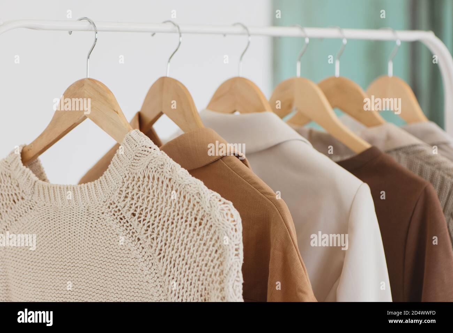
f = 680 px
The z-distance from the camera to the white collared shirt is 1.43 m.
Along its longest axis, the knitted sweater ribbed collar located at <86, 191> measures 0.27 m.
